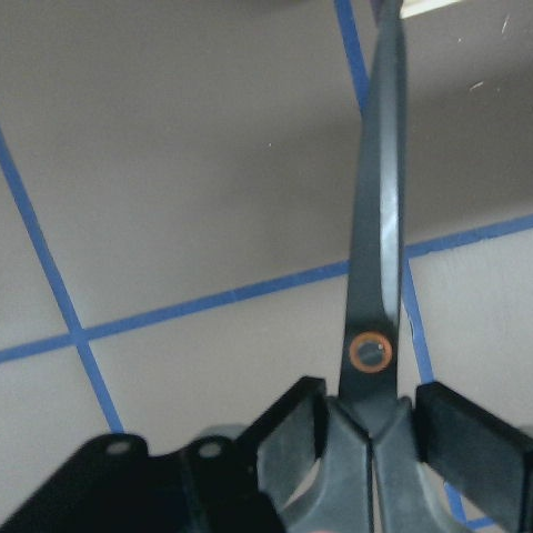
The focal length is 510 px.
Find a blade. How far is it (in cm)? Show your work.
Pixel: (366, 378)
Opposite edges: (353, 216), (401, 218)
Size in pixels = √((401 − 353)² + (218 − 216)²) = 48 px
Actual size ≈ 1.3 cm
Depth = focal length × actual size / size in pixels = 510 × 1.3 / 48 = 13.8 cm
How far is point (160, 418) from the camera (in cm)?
36.5
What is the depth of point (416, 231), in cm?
35.2
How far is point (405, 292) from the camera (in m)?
0.36
